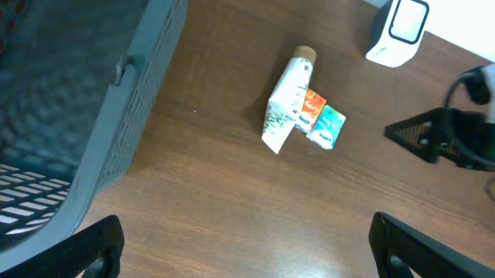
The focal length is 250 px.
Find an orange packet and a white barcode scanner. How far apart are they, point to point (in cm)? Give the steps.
Orange packet: at (313, 104), depth ~ 49.4 cm
White barcode scanner: at (399, 22), depth ~ 51.0 cm
Difference in the image plane ~ 25.0 cm
Depth difference = 51.0 - 49.4 = 1.6 cm
Distance = sqrt(difference in the image plane**2 + depth difference**2) = sqrt(25.0**2 + 1.6**2) = 25.1 cm
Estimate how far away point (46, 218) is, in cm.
26.2
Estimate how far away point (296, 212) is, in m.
0.486
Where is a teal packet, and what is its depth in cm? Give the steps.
Position in the image: (323, 134)
Opposite edges: (317, 144), (337, 112)
Apparent span = sqrt((337 - 317)**2 + (144 - 112)**2) = 38 px
Real span ~ 7.7 cm
Depth = focal length * real span / apparent span = 250 * 7.7 / 38 = 50.7 cm
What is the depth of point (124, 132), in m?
0.287
